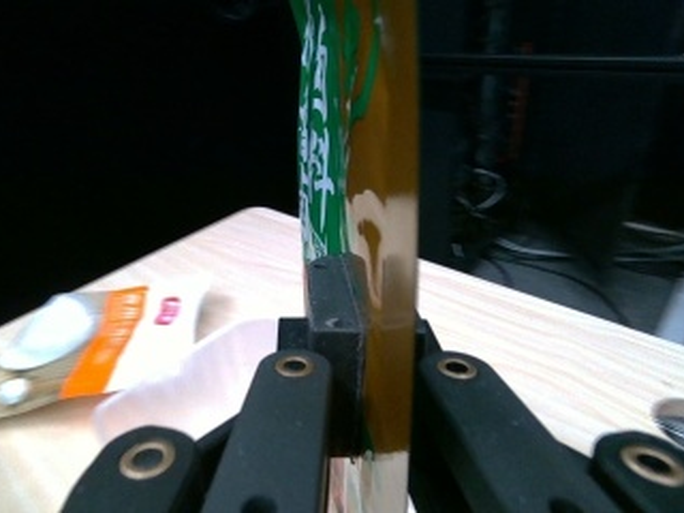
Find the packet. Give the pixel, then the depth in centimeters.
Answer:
(80, 347), 38.4 centimeters

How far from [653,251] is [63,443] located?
1946 millimetres

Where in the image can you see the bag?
[360,161]

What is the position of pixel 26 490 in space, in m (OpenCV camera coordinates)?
(-0.219, 0.163, 0.302)

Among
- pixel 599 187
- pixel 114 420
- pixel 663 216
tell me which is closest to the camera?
pixel 114 420

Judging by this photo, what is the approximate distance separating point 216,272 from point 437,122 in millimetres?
1005

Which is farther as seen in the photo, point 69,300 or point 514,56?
point 514,56

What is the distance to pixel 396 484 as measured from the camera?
65mm

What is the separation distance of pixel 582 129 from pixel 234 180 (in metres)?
1.00

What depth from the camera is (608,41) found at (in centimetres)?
121.3

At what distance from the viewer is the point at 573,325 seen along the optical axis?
0.43 meters

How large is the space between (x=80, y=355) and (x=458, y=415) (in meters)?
0.40

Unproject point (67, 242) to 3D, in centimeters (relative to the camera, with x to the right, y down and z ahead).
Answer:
(-54.5, -2.8, 87.5)

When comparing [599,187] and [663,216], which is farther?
[663,216]

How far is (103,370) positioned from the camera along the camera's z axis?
0.35 metres

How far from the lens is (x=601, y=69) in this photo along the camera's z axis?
906 millimetres

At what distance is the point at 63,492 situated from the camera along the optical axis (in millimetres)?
301

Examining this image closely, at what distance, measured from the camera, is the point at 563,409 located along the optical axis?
0.35 meters

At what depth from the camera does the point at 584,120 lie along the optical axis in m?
1.38
